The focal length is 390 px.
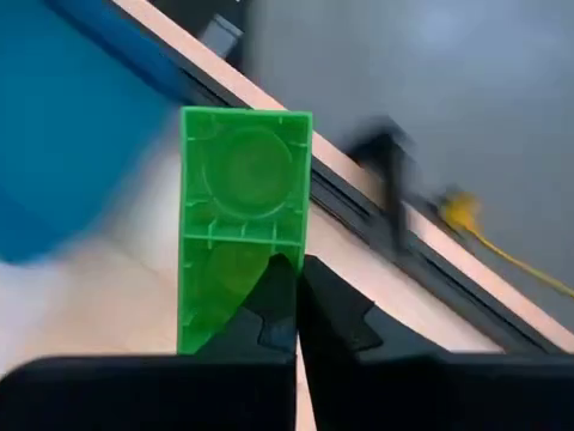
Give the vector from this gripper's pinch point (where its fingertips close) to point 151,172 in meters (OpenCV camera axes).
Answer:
(-0.089, -0.046, 0.133)

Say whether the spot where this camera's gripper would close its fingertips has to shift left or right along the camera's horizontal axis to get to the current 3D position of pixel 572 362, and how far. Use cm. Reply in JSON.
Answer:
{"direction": "right", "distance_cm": 2.4}

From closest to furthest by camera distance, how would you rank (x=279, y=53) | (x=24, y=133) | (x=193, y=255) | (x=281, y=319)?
(x=281, y=319)
(x=193, y=255)
(x=24, y=133)
(x=279, y=53)

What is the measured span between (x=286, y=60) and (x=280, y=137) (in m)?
0.21

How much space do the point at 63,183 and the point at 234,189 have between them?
0.18m

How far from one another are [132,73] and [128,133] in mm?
39

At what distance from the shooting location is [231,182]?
103 mm

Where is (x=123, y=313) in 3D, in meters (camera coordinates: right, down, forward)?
(-0.105, 0.063, 0.241)

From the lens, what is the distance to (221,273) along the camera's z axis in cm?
10.3

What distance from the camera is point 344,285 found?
0.09 meters

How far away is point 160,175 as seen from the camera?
0.24m

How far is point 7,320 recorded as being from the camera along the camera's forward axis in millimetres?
231

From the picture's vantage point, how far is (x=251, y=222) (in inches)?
4.10

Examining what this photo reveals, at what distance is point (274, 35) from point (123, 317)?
227 millimetres

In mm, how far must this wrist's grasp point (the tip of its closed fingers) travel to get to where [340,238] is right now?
152

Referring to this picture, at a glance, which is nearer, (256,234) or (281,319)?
(281,319)

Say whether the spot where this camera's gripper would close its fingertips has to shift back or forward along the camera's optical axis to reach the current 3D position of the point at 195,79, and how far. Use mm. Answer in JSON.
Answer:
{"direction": "forward", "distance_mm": 113}

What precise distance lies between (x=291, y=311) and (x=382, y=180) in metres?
0.18

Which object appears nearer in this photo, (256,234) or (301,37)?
(256,234)

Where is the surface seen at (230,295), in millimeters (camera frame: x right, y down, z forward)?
(-16, 21, 104)

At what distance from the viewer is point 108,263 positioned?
0.787 ft

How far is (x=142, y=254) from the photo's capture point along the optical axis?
243 mm

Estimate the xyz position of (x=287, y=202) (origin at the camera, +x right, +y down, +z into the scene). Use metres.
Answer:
(0.000, -0.003, 0.104)

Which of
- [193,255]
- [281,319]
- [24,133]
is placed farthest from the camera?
[24,133]

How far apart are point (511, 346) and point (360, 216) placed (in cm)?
13.4

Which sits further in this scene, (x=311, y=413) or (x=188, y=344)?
(x=311, y=413)

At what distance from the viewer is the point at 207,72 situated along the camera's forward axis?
220 millimetres
